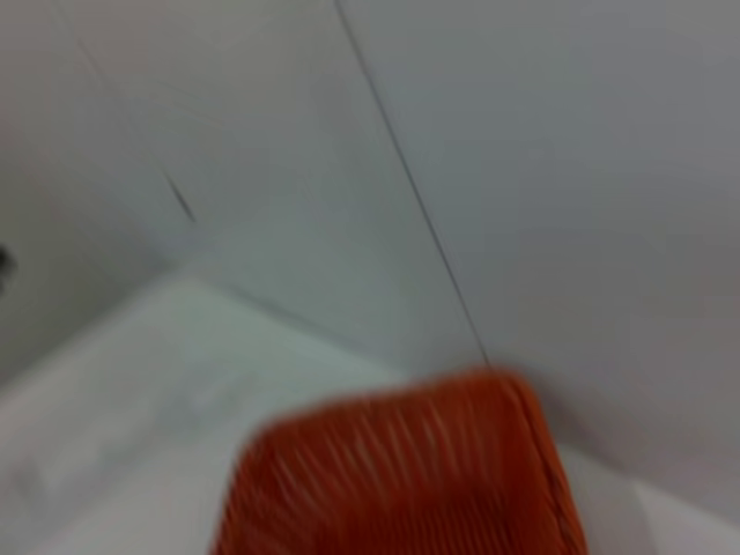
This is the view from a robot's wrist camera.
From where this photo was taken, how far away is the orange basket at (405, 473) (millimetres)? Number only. 504
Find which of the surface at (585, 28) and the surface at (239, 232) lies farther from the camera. surface at (239, 232)
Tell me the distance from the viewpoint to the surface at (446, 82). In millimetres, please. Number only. 345
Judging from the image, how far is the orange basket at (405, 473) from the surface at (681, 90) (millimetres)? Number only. 334
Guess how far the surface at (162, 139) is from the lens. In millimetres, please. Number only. 666
